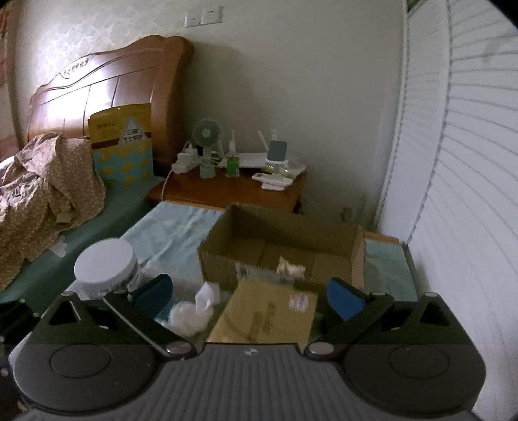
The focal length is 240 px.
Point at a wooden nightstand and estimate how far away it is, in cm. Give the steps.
Pixel: (222, 190)
Endpoints: (165, 187), (301, 191)
Size in pixels = √((301 - 165)² + (191 - 187)²) = 136 px
Real size ≈ 45.3 cm
Depth = focal length · real size / size in pixels = 240 · 45.3 / 136 = 79.9 cm
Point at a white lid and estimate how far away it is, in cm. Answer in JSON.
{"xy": [106, 263], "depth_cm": 28.0}
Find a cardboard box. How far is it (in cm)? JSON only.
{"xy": [263, 312], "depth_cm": 23.8}
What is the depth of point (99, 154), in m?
0.718
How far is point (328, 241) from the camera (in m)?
0.384
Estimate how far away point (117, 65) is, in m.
0.850
